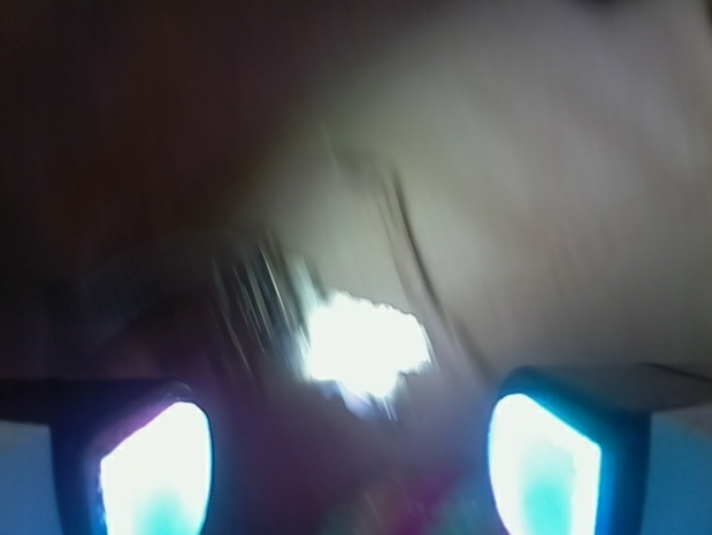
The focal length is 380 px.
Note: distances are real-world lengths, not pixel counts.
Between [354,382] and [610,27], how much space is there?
0.113 metres

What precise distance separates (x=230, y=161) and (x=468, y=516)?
0.371ft

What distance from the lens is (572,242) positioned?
90mm

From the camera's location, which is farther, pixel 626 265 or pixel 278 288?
pixel 278 288

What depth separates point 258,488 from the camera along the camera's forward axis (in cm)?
10.6

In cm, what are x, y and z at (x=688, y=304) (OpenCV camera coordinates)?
(7.4, 0.8, 8.2)

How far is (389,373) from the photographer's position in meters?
0.098

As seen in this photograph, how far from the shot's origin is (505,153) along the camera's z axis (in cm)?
9.7

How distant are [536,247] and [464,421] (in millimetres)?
45

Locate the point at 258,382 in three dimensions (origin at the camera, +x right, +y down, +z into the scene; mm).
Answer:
(-29, 34, 110)

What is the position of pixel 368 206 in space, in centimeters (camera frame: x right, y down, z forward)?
(0.3, -1.7, 10.4)

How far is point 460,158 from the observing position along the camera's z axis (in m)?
0.100

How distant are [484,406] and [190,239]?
9.5 cm

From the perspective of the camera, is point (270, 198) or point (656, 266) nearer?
point (656, 266)

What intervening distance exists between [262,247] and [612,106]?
9.9 centimetres

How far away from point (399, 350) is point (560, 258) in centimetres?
4.4

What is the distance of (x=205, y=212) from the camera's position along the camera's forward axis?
0.113 metres

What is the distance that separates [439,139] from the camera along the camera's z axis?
0.102m

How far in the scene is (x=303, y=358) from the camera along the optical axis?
106 millimetres

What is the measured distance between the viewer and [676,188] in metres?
0.085
